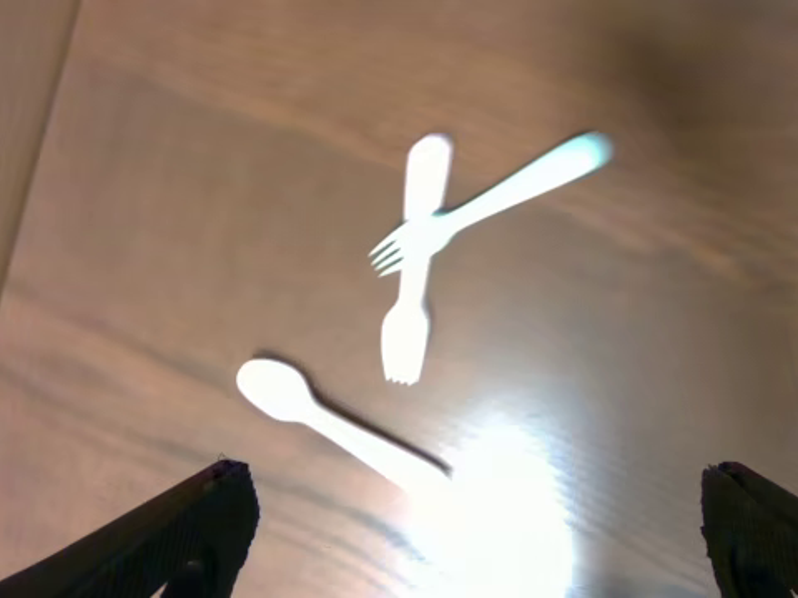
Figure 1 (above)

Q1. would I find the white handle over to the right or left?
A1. right

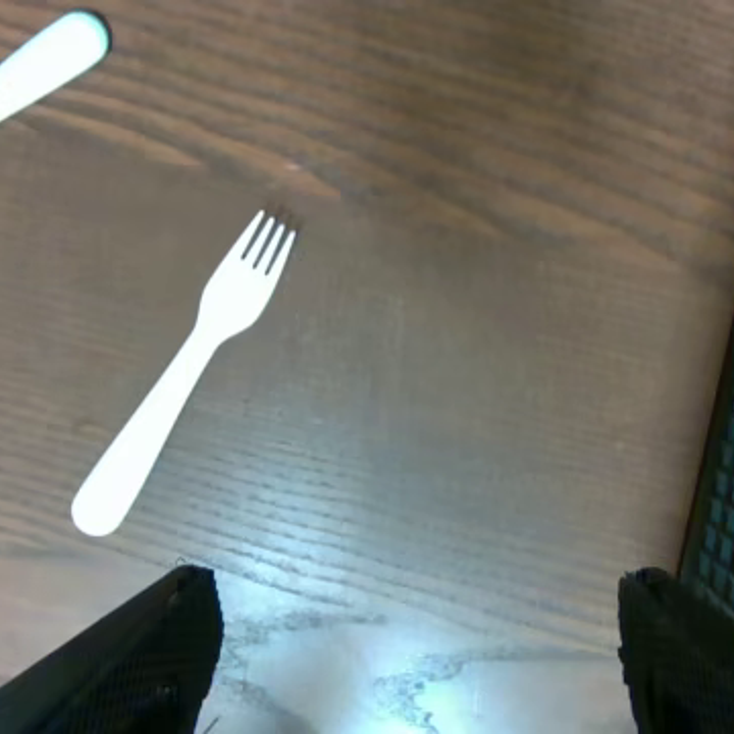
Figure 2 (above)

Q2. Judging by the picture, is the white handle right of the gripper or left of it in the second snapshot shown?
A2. left

